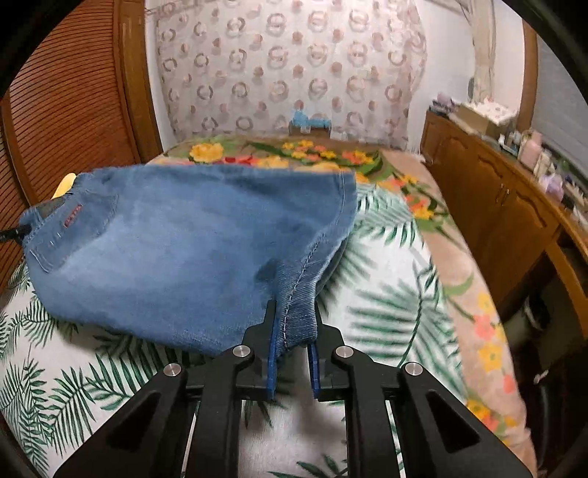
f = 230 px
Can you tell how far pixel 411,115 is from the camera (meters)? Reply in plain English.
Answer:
The distance between the lens and pixel 411,115 is 1.47 m.
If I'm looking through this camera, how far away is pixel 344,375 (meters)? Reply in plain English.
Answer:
The range from the camera to pixel 344,375 is 0.07 m.
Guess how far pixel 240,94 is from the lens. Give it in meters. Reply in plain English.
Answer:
Pixel 240,94 has a depth from the camera of 1.54 m.
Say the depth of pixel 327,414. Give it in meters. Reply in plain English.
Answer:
Looking through the camera, pixel 327,414 is about 0.13 m away.
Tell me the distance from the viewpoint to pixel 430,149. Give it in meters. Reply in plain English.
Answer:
In this image, the depth of pixel 430,149 is roughly 1.45 m.
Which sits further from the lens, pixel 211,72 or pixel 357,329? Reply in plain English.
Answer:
Of the pair pixel 357,329 and pixel 211,72, the one farther out is pixel 211,72.
